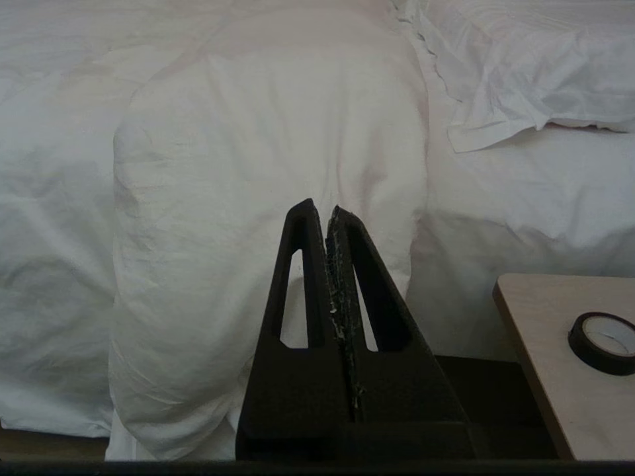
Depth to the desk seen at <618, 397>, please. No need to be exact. 0.34 m
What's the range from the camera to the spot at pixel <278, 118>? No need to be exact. 0.43 m
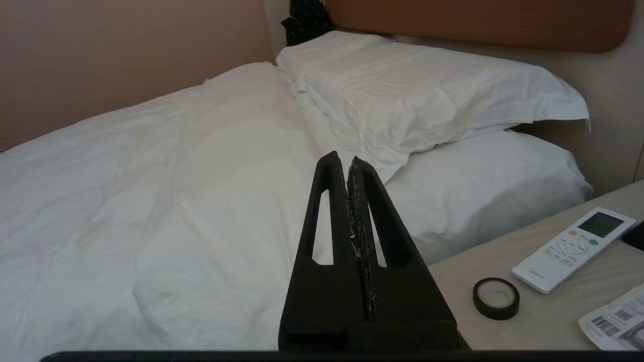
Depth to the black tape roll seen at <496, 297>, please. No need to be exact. 0.43 m
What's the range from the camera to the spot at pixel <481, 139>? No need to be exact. 0.65 m
